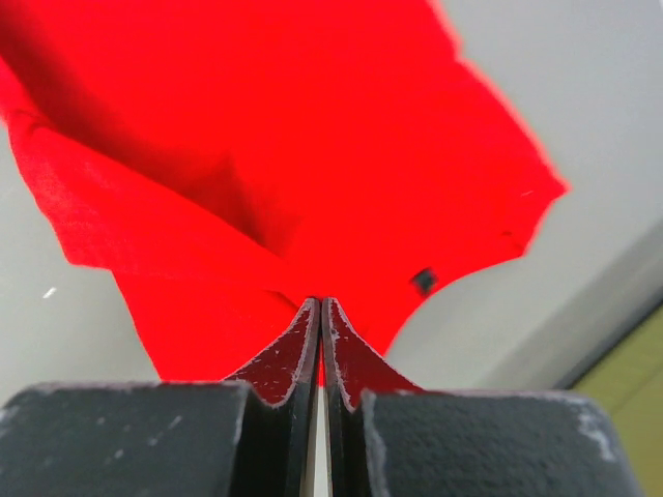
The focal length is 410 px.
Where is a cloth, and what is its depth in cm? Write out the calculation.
Location: (250, 157)
Edge pixels: (30, 189), (565, 189)
Size in the image = 565 − 30 = 535 px
Physical size ≈ 37.6 cm
Depth = focal length × physical size / size in the image = 410 × 37.6 / 535 = 28.8 cm
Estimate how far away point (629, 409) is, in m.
0.302
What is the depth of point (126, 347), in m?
0.266
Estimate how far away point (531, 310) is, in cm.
34.6
